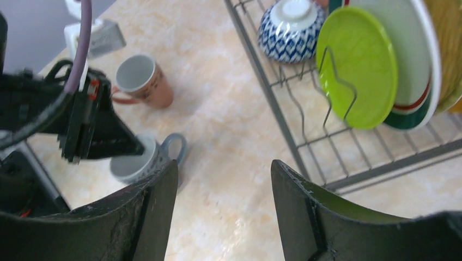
**Suppose the camera sits at the origin with axes x right, y down, z forward. Where, in mm, is the orange-pink mug?**
(-163, -93, 386)

